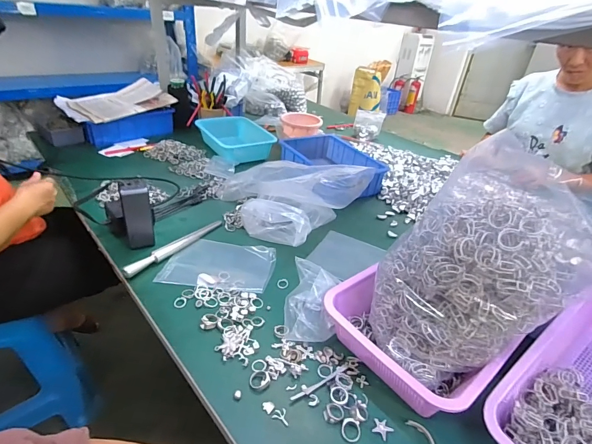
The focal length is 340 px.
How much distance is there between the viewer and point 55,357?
97.1cm

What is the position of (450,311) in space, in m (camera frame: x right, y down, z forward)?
(0.180, 0.104, 0.400)

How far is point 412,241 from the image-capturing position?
0.444 m

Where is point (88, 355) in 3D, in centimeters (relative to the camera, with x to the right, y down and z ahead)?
(-72.2, 46.5, 119.9)

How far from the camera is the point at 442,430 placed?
1.428ft

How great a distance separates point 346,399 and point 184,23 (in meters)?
2.762

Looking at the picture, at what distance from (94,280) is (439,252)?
0.942 m

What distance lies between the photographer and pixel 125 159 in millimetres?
1032

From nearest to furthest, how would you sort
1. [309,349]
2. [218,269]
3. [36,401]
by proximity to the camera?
[309,349]
[218,269]
[36,401]

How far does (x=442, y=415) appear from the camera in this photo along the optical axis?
45.2cm

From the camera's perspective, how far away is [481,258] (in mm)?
374

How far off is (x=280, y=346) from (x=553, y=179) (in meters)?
1.103

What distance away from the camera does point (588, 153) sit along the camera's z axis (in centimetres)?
108.2

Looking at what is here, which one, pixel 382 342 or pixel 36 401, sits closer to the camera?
pixel 382 342

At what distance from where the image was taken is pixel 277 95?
4.979ft

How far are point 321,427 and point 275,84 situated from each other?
1470 millimetres

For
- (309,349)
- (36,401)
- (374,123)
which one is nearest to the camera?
(309,349)

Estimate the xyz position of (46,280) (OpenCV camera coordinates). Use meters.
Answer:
(-0.641, 0.150, 0.882)

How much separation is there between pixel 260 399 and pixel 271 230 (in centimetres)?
37.1

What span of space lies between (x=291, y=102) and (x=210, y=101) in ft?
1.410

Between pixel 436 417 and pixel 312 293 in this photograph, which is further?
pixel 312 293

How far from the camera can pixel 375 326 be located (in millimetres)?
492

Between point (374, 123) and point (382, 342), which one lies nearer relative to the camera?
point (382, 342)
